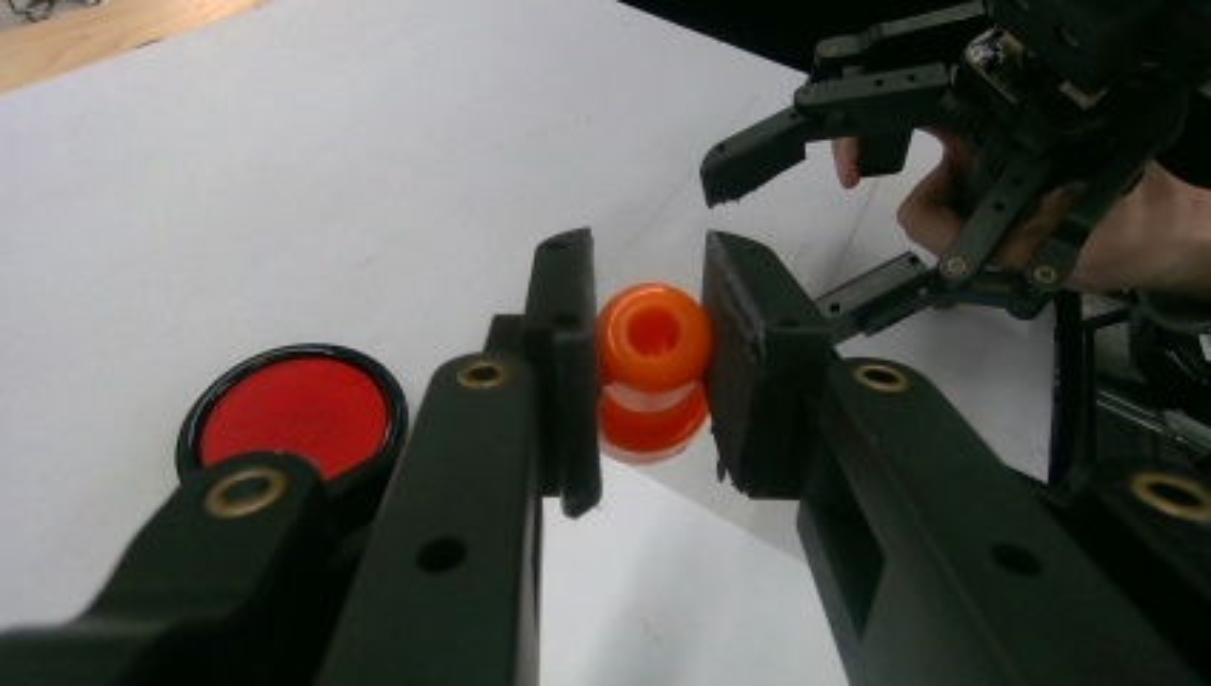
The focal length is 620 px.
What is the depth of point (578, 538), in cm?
20.3
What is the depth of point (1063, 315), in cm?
31.8
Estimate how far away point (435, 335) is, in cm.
24.6
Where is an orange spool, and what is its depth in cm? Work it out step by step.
Position in the image: (652, 327)
Edges: (654, 284), (654, 461)
Size in pixels = 461 - 284 = 177 px
Physical size ≈ 3.3 cm
Depth = focal length * physical size / size in pixels = 620 * 3.3 / 177 = 11.6 cm
